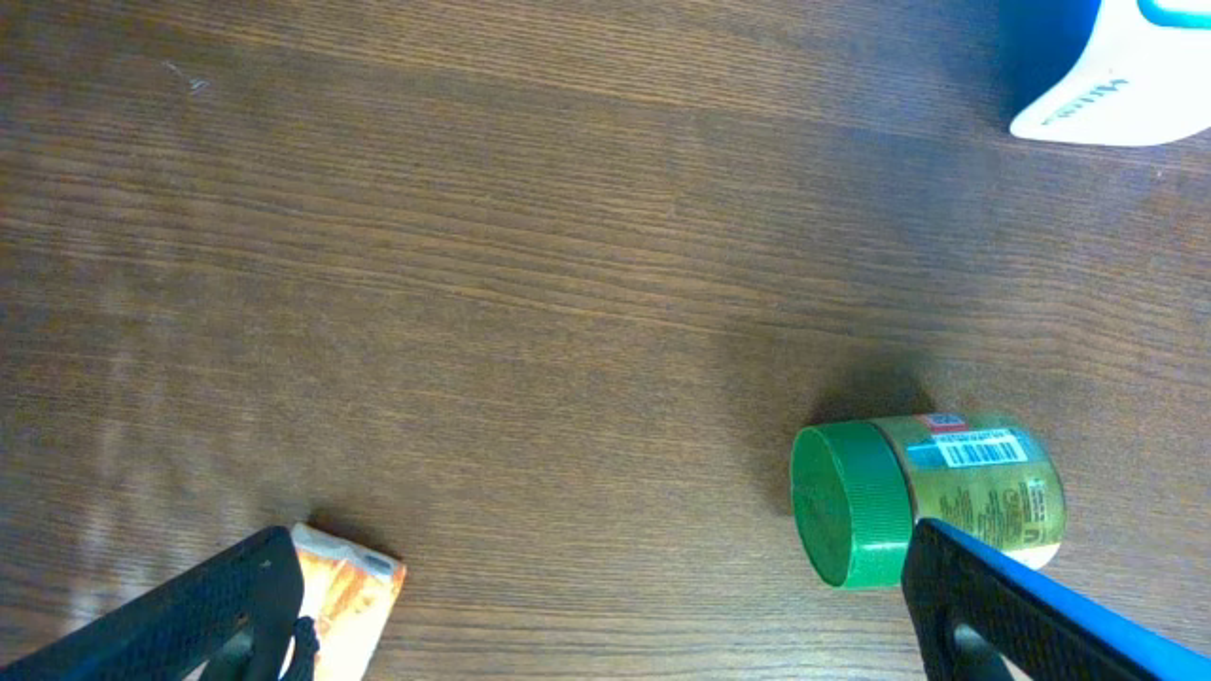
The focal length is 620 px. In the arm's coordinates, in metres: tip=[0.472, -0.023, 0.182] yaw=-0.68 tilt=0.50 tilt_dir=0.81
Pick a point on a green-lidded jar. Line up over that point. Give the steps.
Green-lidded jar: pixel (894, 471)
Going straight down, the gripper lands at: (583, 433)
Gap right in the picture ≈ 0.116 m
Gap up in the picture ≈ -0.008 m
Picture right, in the arm's axes = (cos(yaw), sin(yaw)) = (cos(-0.68), sin(-0.68)) = (0.778, -0.629)
Picture up, in the arm's axes = (-sin(yaw), cos(yaw)) = (0.629, 0.778)
Move = gap right × picture right + gap up × picture up = 0.116 × (0.778, -0.629) + (-0.008) × (0.629, 0.778) = (0.085, -0.079) m
Target = tip + move = (0.472, -0.023) + (0.085, -0.079) = (0.557, -0.102) m
Distance to move = √(0.085² + (-0.079)²) = 0.116 m
Lined up before moving (within 0.02 m)? 0.116 ≥ 0.02, so no
